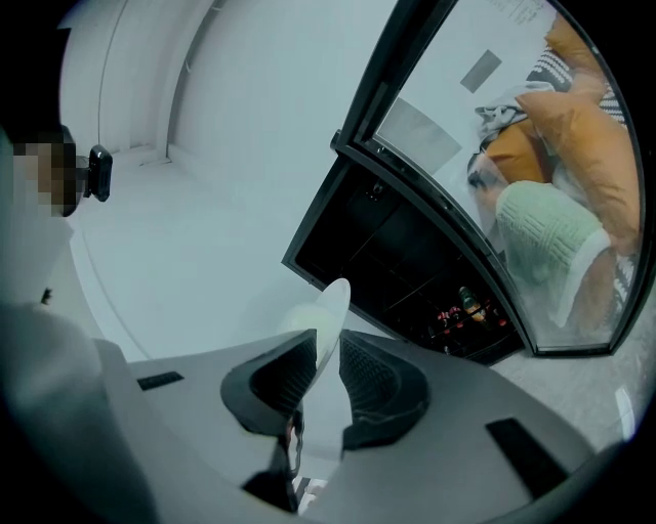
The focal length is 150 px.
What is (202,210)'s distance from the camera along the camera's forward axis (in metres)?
0.84

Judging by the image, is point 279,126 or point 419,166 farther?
point 279,126

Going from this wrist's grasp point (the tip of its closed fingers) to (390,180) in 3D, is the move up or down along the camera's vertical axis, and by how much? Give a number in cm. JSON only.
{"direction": "up", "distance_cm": 17.5}

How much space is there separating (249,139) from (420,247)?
1.08 metres

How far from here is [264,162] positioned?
30.65 inches

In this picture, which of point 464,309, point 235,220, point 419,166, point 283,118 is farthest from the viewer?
point 235,220

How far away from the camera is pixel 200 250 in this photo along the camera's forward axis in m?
0.68

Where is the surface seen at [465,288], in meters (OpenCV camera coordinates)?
(0.587, 0.126, 0.532)

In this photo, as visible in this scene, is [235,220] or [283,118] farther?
[235,220]

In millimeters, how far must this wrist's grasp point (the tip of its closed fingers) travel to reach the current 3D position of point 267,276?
755

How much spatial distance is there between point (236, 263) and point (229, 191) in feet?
1.95

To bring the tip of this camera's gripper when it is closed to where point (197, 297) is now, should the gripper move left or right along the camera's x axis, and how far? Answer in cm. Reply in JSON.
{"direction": "left", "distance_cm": 56.0}

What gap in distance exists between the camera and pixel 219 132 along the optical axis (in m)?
0.74

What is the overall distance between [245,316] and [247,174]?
2.747 feet

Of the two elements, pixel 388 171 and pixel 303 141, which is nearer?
pixel 388 171

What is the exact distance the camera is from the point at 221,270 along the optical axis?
68.1cm

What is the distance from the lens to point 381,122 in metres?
0.17

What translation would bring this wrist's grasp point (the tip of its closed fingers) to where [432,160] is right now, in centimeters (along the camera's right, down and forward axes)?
(15.9, -19.8, 7.4)

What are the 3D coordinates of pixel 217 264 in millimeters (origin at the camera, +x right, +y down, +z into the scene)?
(-559, 30, 688)

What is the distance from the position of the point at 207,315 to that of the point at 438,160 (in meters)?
0.84

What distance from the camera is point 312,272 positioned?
0.46 meters

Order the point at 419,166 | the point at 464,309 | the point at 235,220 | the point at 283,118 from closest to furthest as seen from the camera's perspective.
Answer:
the point at 419,166 → the point at 464,309 → the point at 283,118 → the point at 235,220

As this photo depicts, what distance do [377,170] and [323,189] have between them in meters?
0.13

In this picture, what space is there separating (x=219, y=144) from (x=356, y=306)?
4.203 ft

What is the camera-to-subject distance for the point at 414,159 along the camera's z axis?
0.635ft

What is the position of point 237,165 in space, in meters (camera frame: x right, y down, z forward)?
(-0.591, -0.606, 0.833)

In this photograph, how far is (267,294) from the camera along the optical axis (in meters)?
0.73
